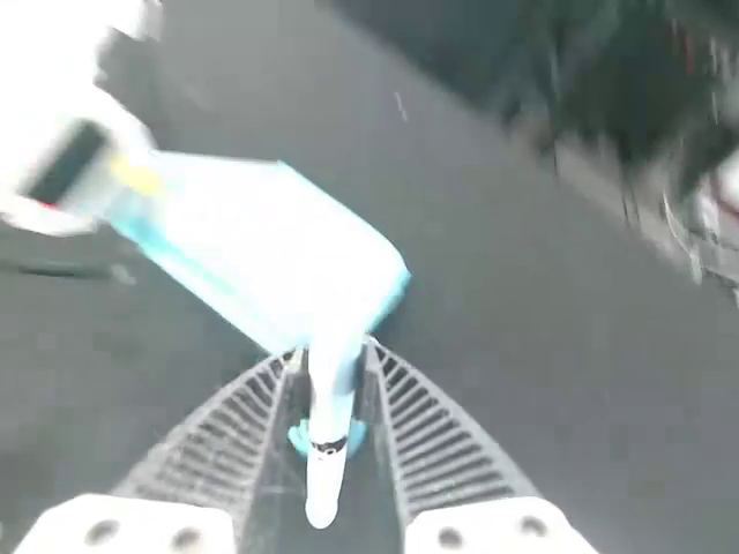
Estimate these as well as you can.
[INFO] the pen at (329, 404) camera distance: 136 mm
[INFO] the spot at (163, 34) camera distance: 530 mm
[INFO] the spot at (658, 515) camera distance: 347 mm
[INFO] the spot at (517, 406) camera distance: 373 mm
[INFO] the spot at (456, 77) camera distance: 782 mm
